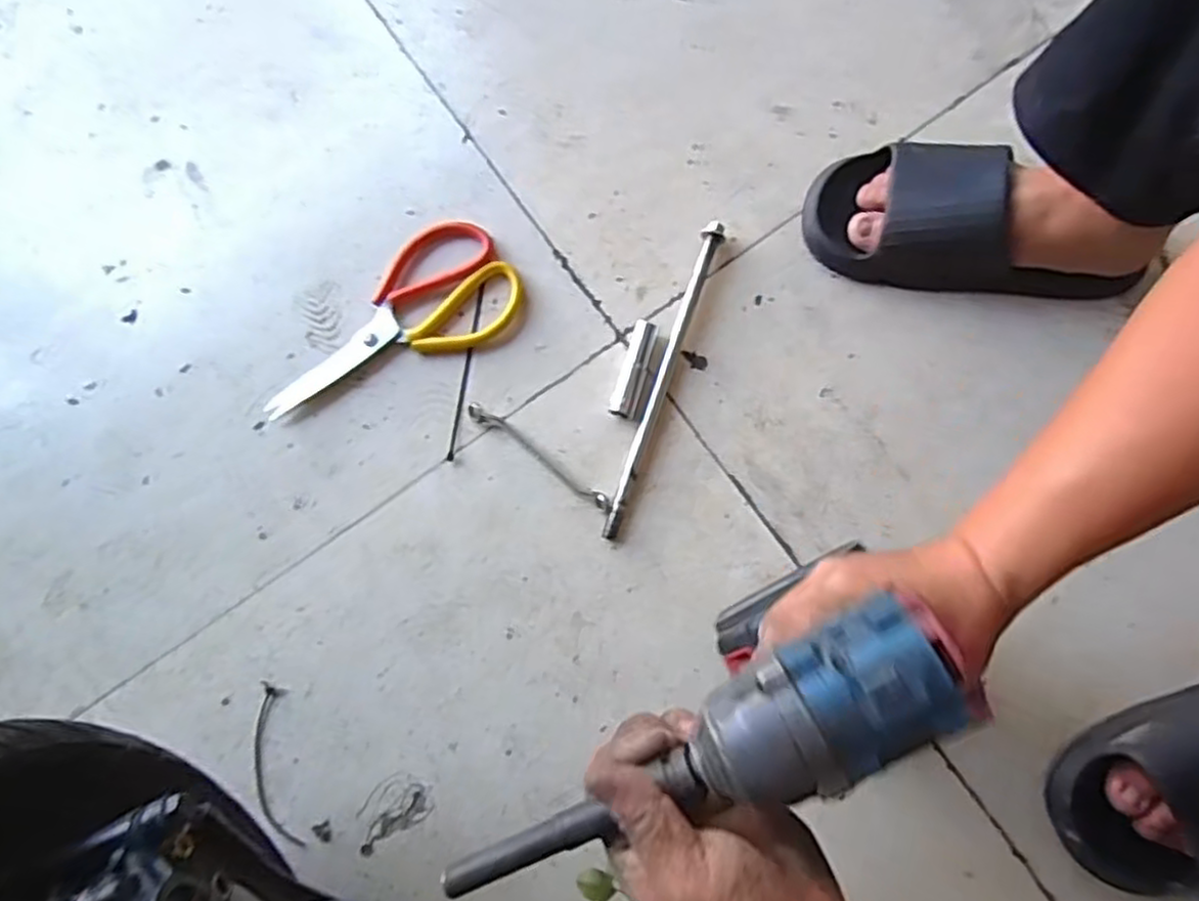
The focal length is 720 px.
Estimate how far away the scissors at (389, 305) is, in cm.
60.9
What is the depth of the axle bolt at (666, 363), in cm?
59.2
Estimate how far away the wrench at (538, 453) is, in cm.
58.6
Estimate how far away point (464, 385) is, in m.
0.60
